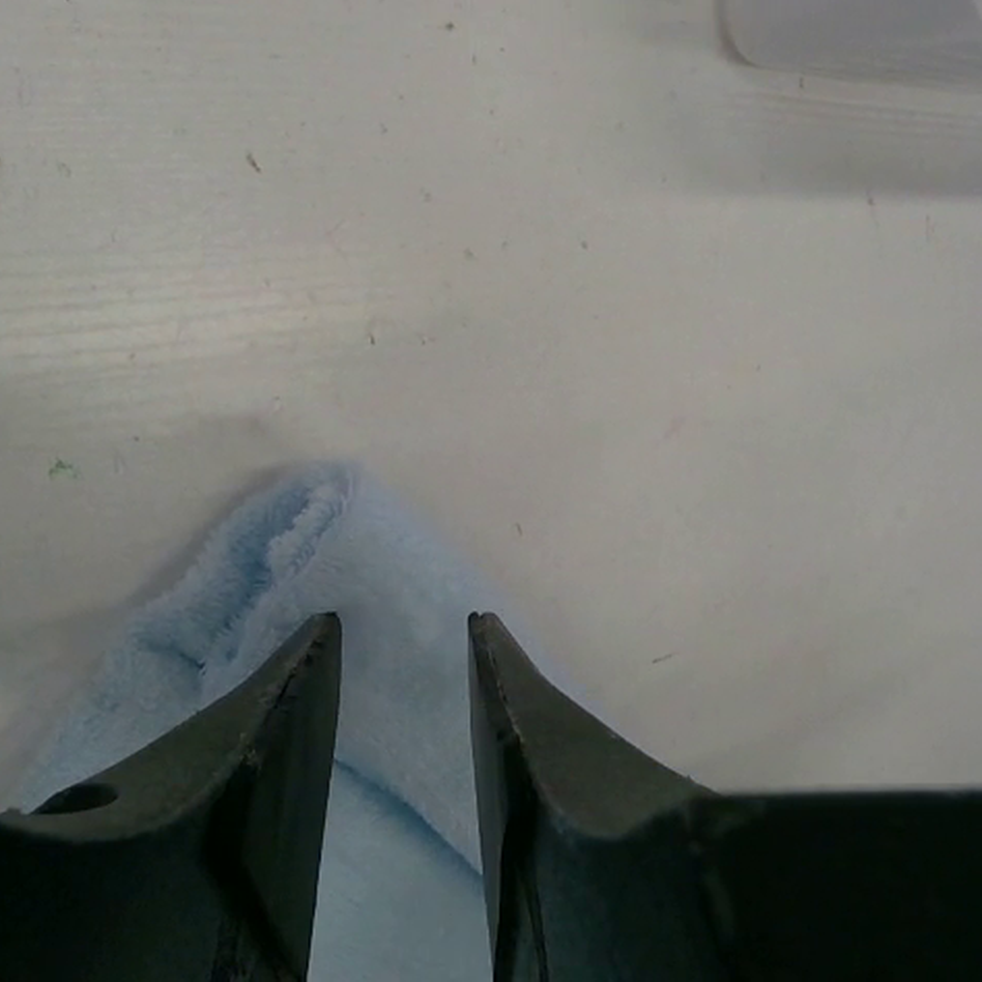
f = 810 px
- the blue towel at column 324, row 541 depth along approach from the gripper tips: 45 mm
